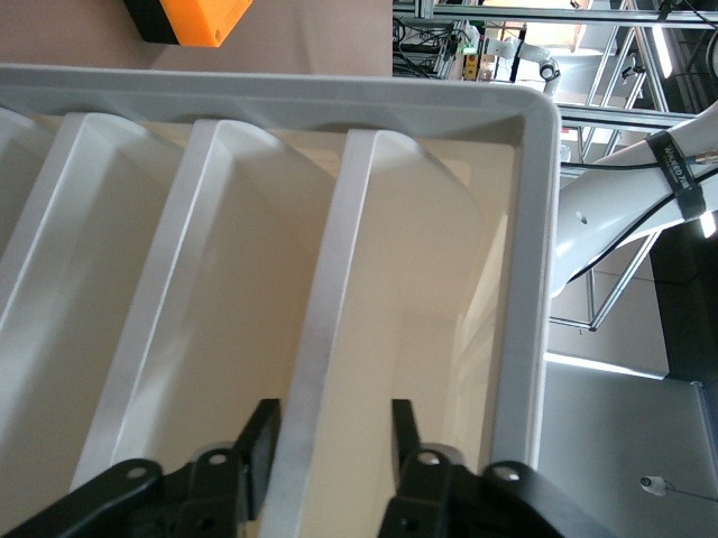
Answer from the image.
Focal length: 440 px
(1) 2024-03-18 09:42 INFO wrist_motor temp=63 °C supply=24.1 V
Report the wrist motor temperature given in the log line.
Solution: 63 °C
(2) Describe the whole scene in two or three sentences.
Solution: A black two-fingered gripper reaches towards a pale container split into several compartments by upright dividers. Behind it are a white robot arm with a black strap, metal framing and some cables. An orange and black object is partly visible at the top of the view.
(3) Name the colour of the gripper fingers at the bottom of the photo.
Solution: Black
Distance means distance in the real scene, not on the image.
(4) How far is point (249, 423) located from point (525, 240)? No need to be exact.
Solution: It's about 107 mm.
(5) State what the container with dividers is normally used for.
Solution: It is used for storing items and keeping them sorted in separate compartments.
